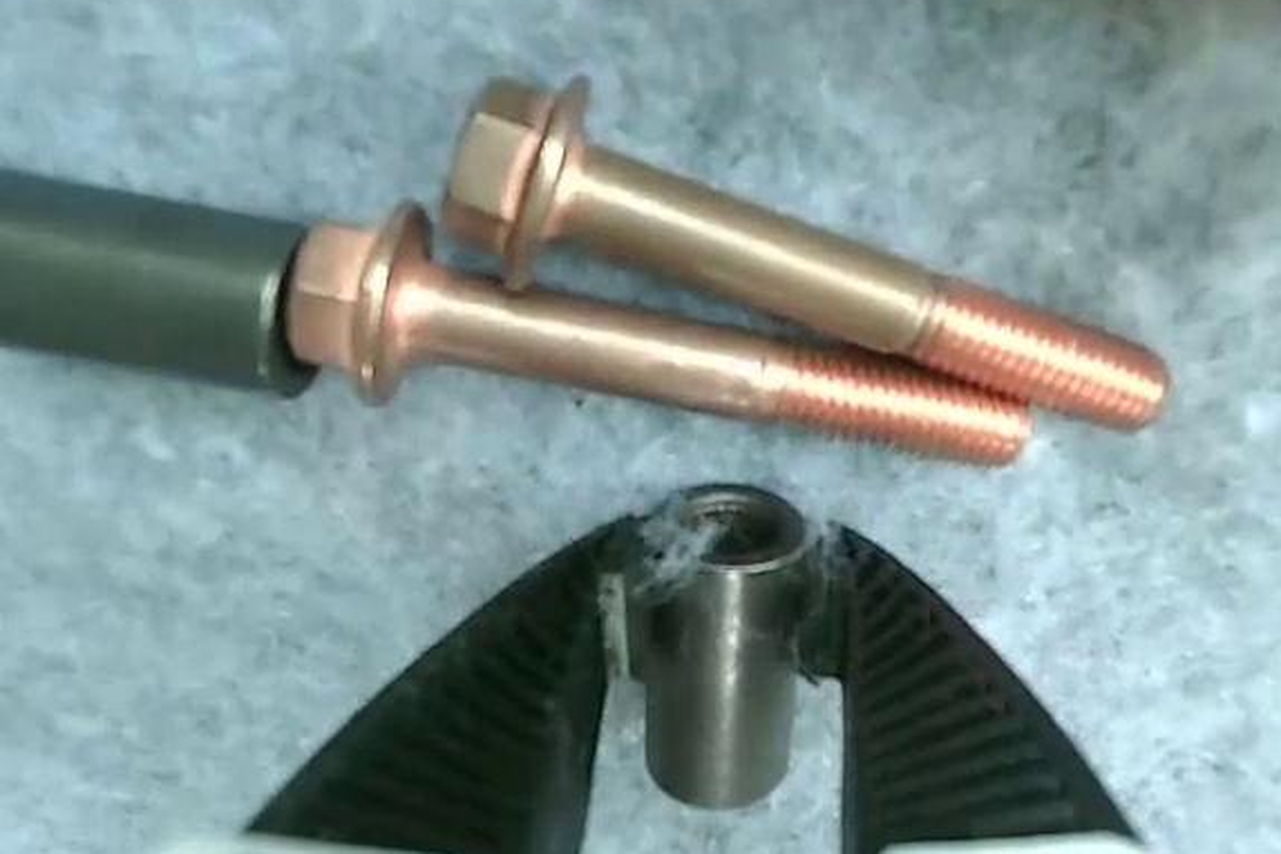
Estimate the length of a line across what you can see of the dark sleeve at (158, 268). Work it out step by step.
Actual size ≈ 1.6 cm
Opposite edges: (140, 366), (171, 201)
Size in the image = √((171 − 140)² + (366 − 201)²) = 168 px
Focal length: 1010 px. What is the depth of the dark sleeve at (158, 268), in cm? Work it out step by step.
Distance from the camera = focal length × actual size ÷ size in the image = 1010 × 1.6 ÷ 168 = 9.6 cm
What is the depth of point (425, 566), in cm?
12.3
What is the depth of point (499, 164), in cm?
8.7
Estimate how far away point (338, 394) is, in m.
0.113
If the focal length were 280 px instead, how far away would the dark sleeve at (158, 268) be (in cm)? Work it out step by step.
Distance from the camera = focal length × actual size ÷ size in the image = 280 × 1.6 ÷ 168 = 2.7 cm
